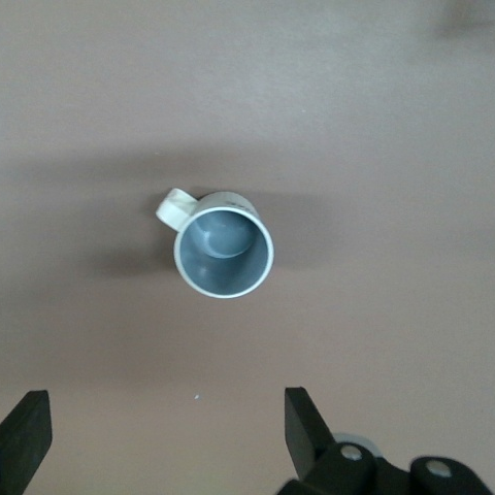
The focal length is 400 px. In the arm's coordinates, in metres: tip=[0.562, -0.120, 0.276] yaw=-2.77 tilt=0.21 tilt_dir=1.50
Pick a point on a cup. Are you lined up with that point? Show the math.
Cup: at (224, 244)
Where the gripper would land: (205, 228)
Error right in the picture ≈ 0.020 m
Error up in the picture ≈ -0.017 m
Picture right, in the arm's axes = (cos(yaw), sin(yaw)) = (cos(-2.77), sin(-2.77)) = (-0.932, -0.363)
Picture up, in the arm's axes = (-sin(yaw), cos(yaw)) = (0.363, -0.932)
Move = error right · picture right + error up · picture up = 0.020 · (-0.932, -0.363) + (-0.017) · (0.363, -0.932) = (-0.025, 0.009) m
Goal = tip + move = (0.562, -0.120) + (-0.025, 0.009) = (0.537, -0.111) m
Distance to move = √((-0.025)² + 0.009²) = 0.027 m
Lined up (within 0.02 m)? 0.027 ≥ 0.02, so no
